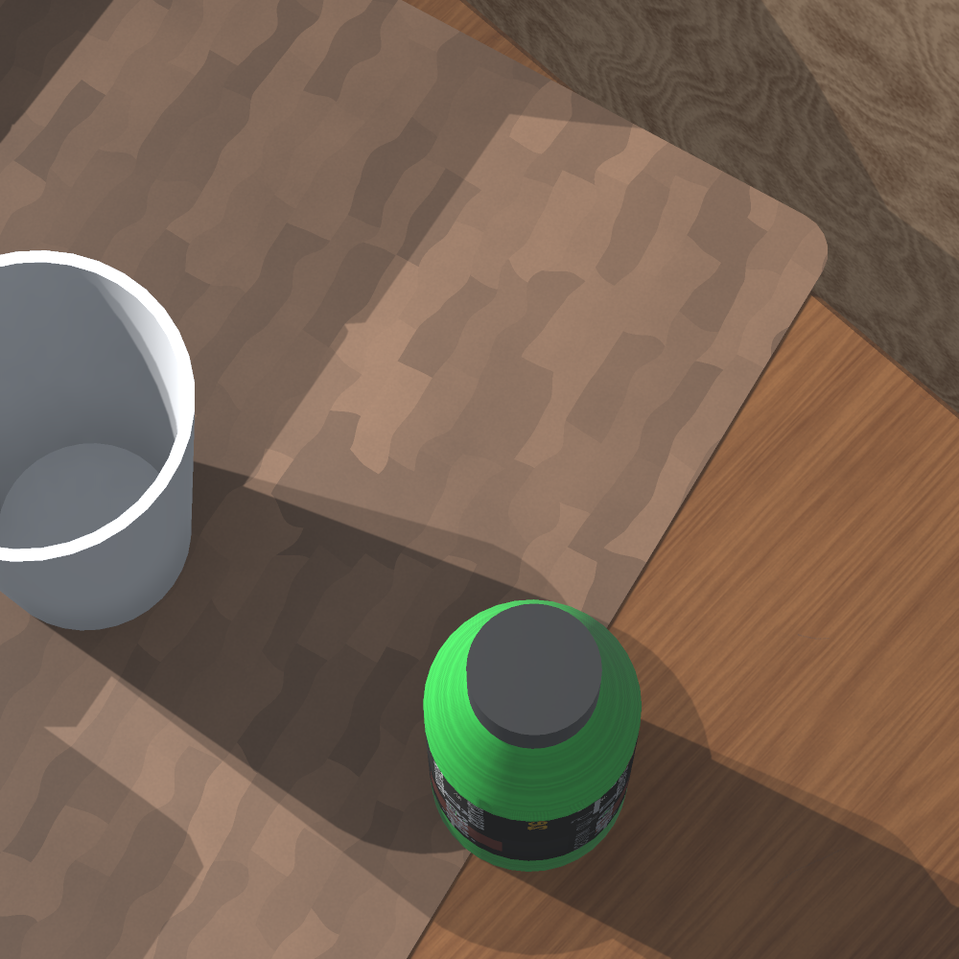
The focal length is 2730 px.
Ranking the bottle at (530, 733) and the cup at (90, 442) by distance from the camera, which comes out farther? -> cup
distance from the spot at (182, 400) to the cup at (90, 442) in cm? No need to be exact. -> 10
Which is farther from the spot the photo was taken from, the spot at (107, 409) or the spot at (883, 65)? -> spot at (883, 65)
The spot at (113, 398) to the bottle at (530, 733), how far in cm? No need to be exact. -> 17
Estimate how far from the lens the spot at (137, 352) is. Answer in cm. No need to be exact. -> 67
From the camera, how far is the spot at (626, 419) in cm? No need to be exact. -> 73
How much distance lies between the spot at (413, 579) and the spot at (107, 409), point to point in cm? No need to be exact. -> 9
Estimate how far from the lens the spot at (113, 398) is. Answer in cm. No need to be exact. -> 70
